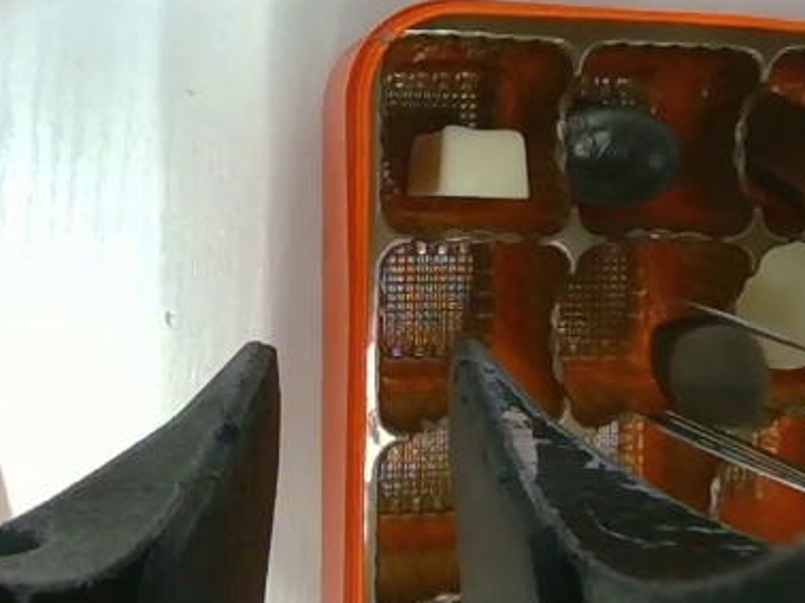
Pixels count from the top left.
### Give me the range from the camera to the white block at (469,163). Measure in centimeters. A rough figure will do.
About 20 cm

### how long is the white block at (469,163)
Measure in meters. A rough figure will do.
About 0.03 m

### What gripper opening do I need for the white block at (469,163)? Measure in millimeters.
About 15 mm

